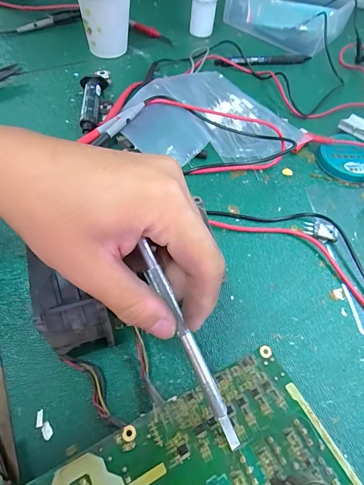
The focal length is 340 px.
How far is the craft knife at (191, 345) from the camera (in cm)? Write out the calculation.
Edges: (139, 241), (238, 445)
Real span across the line of sight ≈ 12.3 cm
Span in the image = √((238 − 139)² + (445 − 241)²) = 227 px
Distance from the camera = focal length × real span / span in the image = 340 × 12.3 / 227 = 18.4 cm
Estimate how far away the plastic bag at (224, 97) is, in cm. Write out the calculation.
Edges: (123, 134), (295, 126)
Real span across the line of sight ≈ 19.7 cm
Span in the image = √((295 − 123)² + (134 − 126)²) = 172 px
Distance from the camera = focal length × real span / span in the image = 340 × 19.7 / 172 = 38.9 cm
